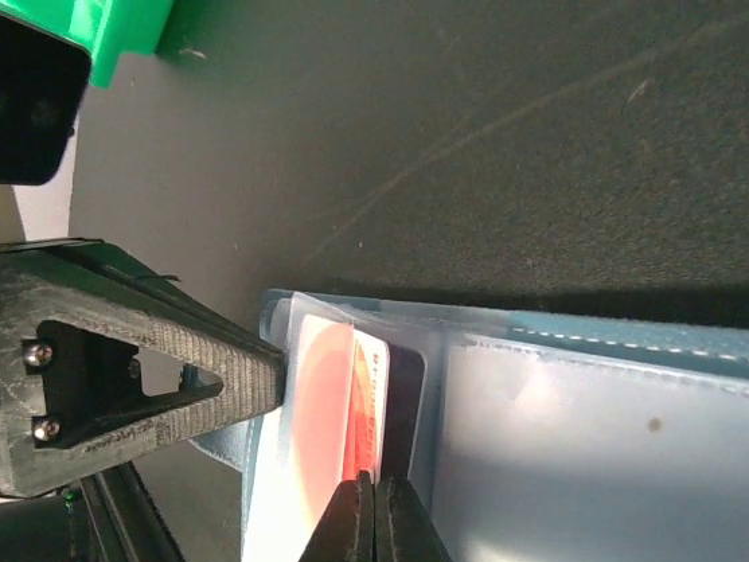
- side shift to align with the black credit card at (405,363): Right: 0.006 m.
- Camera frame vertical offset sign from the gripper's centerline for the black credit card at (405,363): Up.
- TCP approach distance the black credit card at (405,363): 0.022 m.
